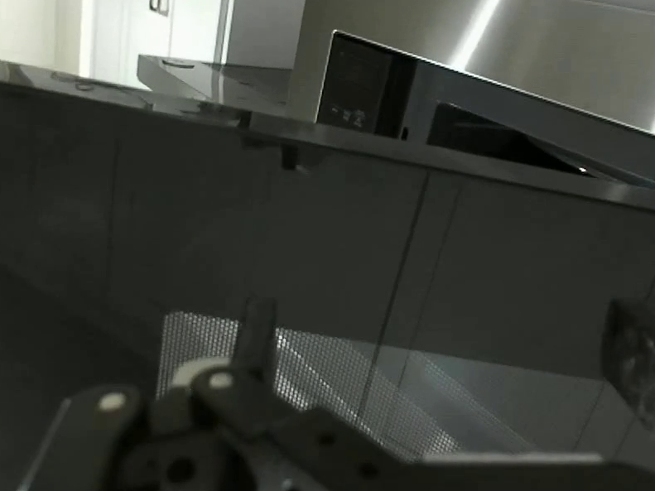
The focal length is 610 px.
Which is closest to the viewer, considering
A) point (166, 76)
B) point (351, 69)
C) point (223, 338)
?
point (223, 338)

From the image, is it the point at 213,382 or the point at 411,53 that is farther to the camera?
the point at 411,53

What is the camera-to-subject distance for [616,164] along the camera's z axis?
18.70 inches

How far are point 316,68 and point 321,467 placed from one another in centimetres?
69.0

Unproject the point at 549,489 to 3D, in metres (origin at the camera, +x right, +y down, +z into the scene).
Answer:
(0.032, 0.036, 0.089)

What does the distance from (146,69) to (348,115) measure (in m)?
0.85

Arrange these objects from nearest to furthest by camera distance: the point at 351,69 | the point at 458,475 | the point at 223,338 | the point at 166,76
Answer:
the point at 458,475 < the point at 223,338 < the point at 351,69 < the point at 166,76

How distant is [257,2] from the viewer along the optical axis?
4.969 ft

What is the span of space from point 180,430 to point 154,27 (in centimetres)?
192.8

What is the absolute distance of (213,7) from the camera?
1550mm

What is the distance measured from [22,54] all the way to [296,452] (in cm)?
419.4

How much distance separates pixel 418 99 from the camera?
25.13 inches

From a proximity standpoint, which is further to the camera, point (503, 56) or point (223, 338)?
point (503, 56)

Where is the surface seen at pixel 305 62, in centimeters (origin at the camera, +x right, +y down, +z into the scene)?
(-2.7, -22.4, 74.7)

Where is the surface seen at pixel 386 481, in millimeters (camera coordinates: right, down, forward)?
(8, 32, 81)

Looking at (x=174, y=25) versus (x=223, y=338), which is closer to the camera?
(x=223, y=338)

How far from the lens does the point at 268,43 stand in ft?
5.17

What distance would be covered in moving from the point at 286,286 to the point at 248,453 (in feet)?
0.32

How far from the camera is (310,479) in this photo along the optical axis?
8.4cm

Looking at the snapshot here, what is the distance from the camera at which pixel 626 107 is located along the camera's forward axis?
0.45 metres

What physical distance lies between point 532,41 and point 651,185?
151 mm

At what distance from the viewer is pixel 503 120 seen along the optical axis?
55.1 cm

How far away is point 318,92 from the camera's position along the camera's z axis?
28.90 inches
